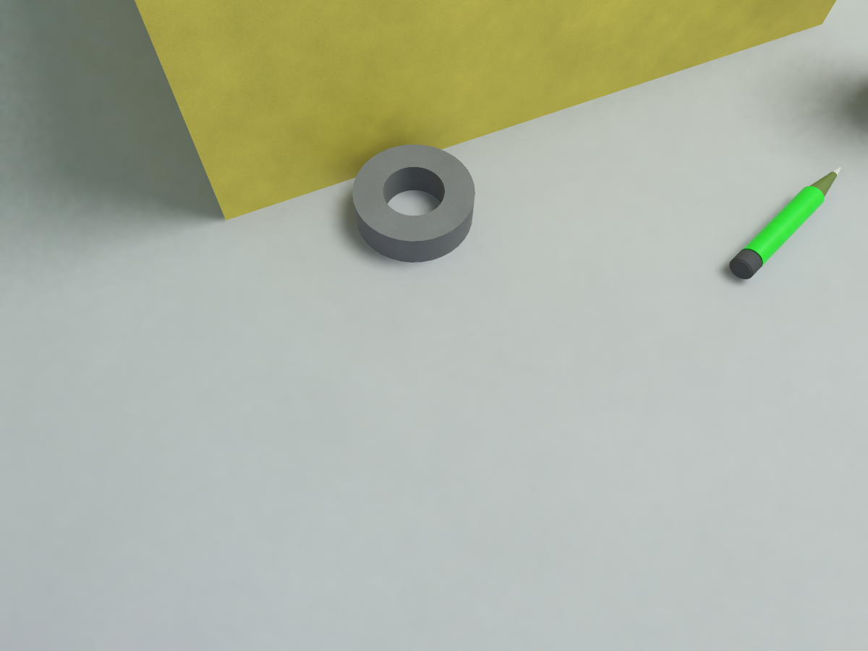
- Depth-wise, the spot at pixel 356,278 or the spot at pixel 74,616: which comes first?
= spot at pixel 74,616
- Tell me which of the spot at pixel 601,63 and the spot at pixel 349,84 sits nearer to the lens.
= spot at pixel 349,84
- distance from camera to the spot at pixel 521,95 (cm)?
= 38.2
- is the spot at pixel 45,556 further away than 21 centimetres from cam
(Y/N)
= Y.
- Next, the distance between the spot at pixel 443,232 and the marker near 781,228. [cm]
= 17.5
- Estimate the camera's range to the marker near 781,228. [cm]
= 35.3
